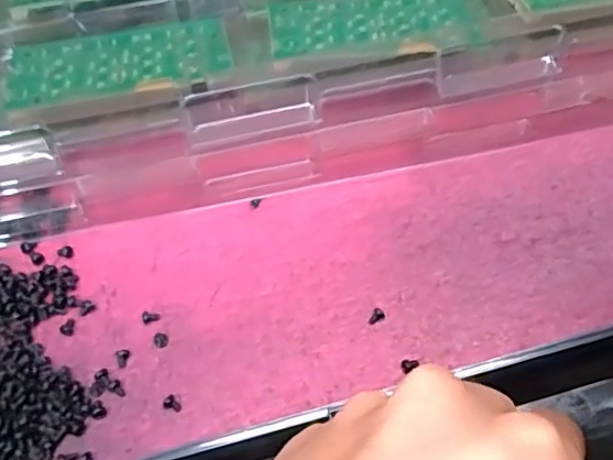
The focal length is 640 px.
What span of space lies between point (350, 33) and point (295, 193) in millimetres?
74

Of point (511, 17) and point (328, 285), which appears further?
point (511, 17)

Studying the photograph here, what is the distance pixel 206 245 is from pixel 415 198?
91 millimetres

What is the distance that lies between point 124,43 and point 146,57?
0.054ft

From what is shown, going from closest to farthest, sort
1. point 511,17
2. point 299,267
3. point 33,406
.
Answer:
point 33,406, point 299,267, point 511,17

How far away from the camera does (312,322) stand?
250 millimetres

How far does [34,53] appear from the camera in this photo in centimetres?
28.5

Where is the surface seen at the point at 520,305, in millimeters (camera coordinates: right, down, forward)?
(84, 30, 252)

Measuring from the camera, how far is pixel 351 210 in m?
0.273

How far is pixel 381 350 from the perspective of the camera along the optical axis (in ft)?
0.801

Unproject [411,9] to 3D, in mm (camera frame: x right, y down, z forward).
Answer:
(48, -101, 292)

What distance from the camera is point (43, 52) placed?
28.5 cm

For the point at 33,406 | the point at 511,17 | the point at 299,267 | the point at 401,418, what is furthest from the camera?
the point at 511,17

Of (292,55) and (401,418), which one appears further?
(292,55)

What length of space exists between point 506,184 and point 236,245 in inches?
4.72

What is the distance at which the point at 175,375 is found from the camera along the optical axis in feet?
0.789

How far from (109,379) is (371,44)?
17.2 cm

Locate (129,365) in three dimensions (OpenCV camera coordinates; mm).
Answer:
(-66, 51, 243)

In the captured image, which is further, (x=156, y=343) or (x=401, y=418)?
(x=156, y=343)

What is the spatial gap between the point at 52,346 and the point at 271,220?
0.323 feet

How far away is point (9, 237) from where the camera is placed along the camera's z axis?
271mm

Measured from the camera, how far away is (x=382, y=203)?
0.274 m

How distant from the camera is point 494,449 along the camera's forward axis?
0.130m
